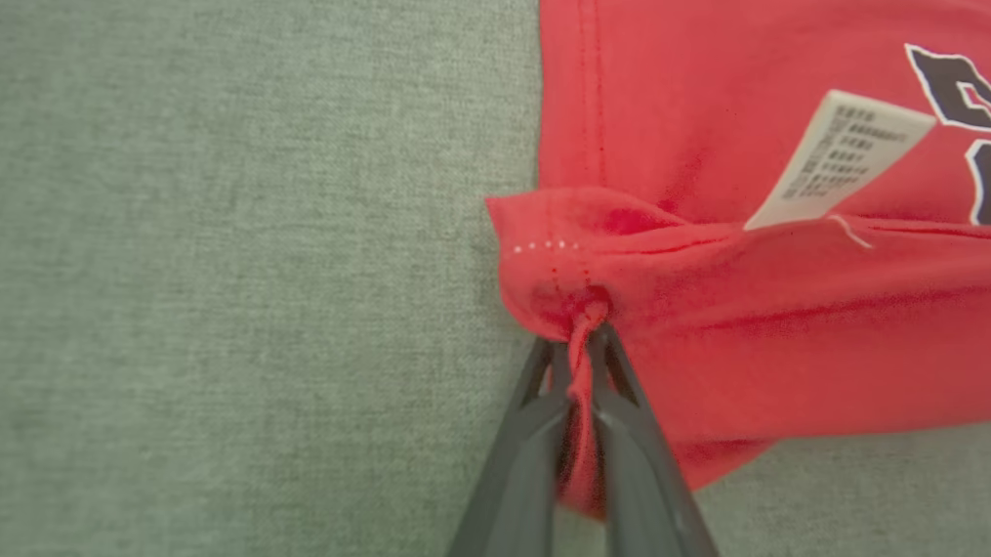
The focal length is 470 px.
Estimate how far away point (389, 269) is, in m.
0.10
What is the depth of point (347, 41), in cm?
12.2
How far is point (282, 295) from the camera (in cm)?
9.9
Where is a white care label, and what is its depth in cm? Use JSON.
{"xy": [837, 158], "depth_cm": 9.5}
